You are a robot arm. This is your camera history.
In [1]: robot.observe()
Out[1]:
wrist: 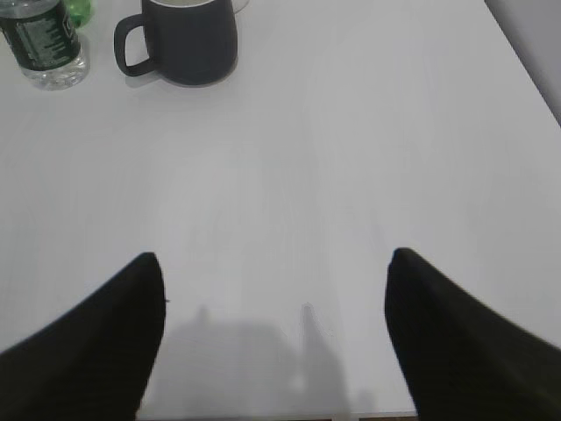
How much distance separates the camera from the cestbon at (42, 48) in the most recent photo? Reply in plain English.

About 377 millimeters.

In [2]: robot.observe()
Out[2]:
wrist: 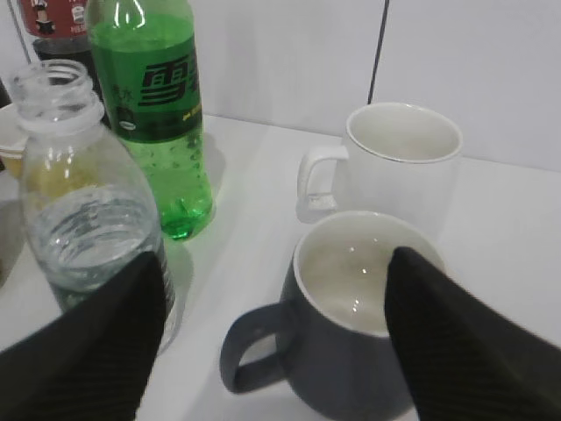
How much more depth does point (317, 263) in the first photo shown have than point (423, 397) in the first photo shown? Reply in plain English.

Point (317, 263) in the first photo shown is 219 millimeters farther back.

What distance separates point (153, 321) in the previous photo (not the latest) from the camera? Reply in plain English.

110 millimeters, roughly.

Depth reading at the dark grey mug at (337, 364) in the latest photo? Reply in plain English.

The camera is 197 millimeters from the dark grey mug at (337, 364) in the latest photo.

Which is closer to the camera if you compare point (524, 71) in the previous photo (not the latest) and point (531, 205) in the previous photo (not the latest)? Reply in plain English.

Point (531, 205) in the previous photo (not the latest), by the look of it.

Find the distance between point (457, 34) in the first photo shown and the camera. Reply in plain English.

483 millimeters, roughly.

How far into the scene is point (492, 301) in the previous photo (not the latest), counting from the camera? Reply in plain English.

I'd estimate 305 millimeters.

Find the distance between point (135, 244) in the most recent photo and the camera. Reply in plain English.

204 millimeters or so.

